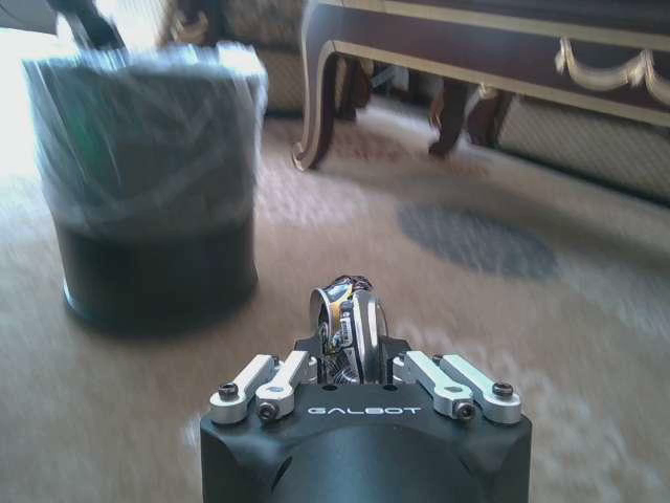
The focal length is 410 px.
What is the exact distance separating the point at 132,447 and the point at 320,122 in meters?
0.870

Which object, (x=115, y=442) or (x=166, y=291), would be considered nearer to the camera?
(x=115, y=442)

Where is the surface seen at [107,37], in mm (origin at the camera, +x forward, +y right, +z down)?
(445, -244, -237)

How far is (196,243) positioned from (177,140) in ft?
0.351

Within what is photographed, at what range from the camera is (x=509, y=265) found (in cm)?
81.0

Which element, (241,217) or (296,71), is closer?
(241,217)

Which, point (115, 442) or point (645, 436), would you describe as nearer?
point (115, 442)

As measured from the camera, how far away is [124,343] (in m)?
0.436

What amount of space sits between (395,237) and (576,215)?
741 millimetres

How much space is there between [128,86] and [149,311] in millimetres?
225

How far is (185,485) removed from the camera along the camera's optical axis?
0.315 meters

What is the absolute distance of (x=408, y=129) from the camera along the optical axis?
6.743 ft

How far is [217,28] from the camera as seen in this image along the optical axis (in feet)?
4.134

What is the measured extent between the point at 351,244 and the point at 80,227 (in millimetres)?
465

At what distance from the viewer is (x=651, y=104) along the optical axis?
1.905 feet

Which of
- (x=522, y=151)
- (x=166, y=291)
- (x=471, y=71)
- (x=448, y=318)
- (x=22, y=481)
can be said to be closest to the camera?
(x=22, y=481)

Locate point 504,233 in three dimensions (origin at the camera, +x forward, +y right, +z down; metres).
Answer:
(0.969, 0.412, -0.049)

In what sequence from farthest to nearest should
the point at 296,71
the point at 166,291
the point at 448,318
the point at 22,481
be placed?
the point at 296,71
the point at 448,318
the point at 166,291
the point at 22,481

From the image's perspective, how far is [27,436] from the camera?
0.327 m

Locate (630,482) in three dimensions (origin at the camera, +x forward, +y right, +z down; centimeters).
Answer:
(39.8, 29.4, 22.4)

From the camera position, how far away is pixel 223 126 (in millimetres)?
381

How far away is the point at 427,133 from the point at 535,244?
1.268 metres

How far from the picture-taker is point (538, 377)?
20.32 inches
